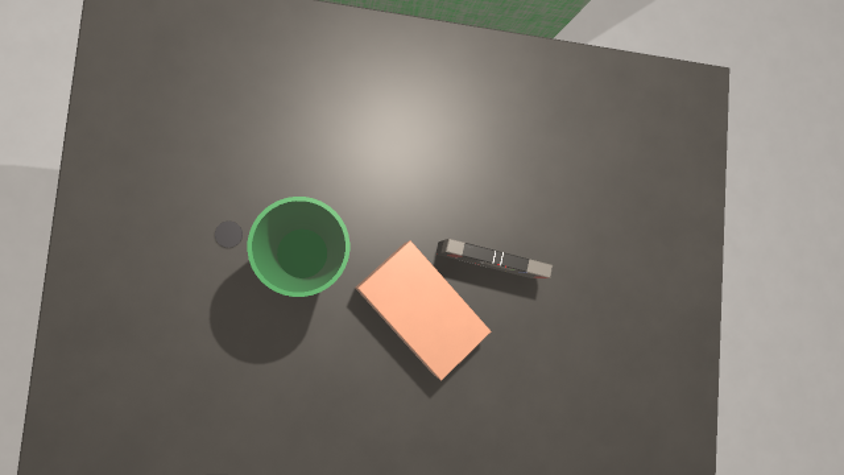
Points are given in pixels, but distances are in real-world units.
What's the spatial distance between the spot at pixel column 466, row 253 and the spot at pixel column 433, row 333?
70 mm.
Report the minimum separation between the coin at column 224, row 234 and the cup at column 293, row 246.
27 mm.
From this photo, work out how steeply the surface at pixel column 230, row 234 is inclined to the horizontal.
0°.
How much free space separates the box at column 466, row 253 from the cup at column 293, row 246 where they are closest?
87 mm.
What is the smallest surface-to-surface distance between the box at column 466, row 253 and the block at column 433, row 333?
14 mm.
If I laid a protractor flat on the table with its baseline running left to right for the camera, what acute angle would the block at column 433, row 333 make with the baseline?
48°.
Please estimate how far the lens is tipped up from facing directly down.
11°.
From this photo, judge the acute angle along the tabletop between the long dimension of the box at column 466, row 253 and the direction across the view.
13°.
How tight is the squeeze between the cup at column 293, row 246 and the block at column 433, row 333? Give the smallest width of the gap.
26 mm.
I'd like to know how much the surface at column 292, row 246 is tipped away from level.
0°.
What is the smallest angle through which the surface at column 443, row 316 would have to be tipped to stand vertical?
90°.
